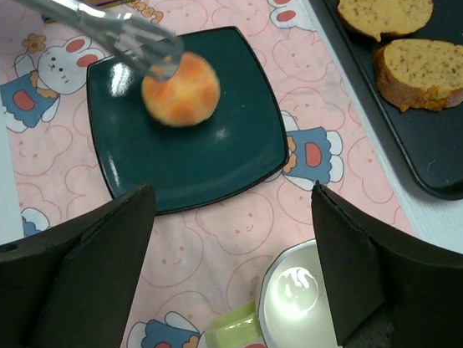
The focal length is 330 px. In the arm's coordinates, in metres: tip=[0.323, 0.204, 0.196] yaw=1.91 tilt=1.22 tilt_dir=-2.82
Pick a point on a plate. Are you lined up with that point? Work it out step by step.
Plate: pixel (195, 166)
Where the gripper would land if lowered straight down: (231, 232)
Offset right in the image ≈ -0.036 m
Offset up in the image ≈ 0.059 m
Image right, in the arm's axes = (cos(yaw), sin(yaw)) = (cos(1.91), sin(1.91)) = (-0.333, 0.943)
Image up, in the arm's axes = (-sin(yaw), cos(yaw)) = (-0.943, -0.333)
Move = offset right · image right + offset up · image up = -0.036 · (-0.333, 0.943) + 0.059 · (-0.943, -0.333) = (-0.044, -0.054) m
New position = tip + move = (0.323, 0.204) + (-0.044, -0.054) = (0.279, 0.150) m
Distance to move = √((-0.044)² + (-0.054)²) = 0.070 m
Lined up (within 0.02 m)? 0.070 ≥ 0.02, so no
